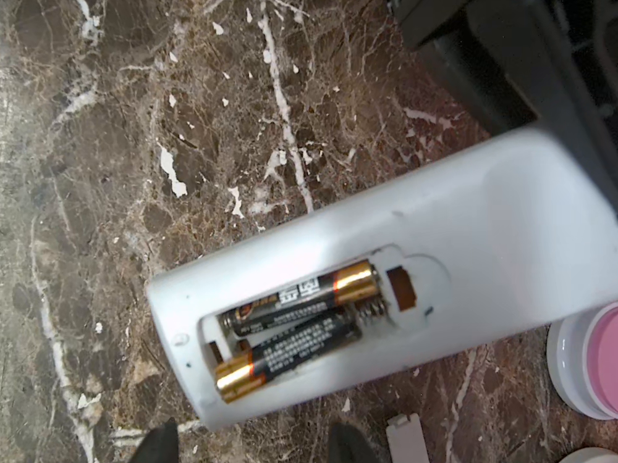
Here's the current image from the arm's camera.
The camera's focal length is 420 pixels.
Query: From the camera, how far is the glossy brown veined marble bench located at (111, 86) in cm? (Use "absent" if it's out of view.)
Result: 23.5 cm
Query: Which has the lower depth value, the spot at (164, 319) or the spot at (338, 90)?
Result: the spot at (164, 319)
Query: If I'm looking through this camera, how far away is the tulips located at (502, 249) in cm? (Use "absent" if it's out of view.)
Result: absent
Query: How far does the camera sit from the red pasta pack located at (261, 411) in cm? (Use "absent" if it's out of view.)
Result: absent
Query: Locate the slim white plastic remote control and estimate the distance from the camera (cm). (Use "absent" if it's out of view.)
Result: (508, 214), 11.5 cm
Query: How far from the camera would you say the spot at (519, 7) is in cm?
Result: 8.8 cm
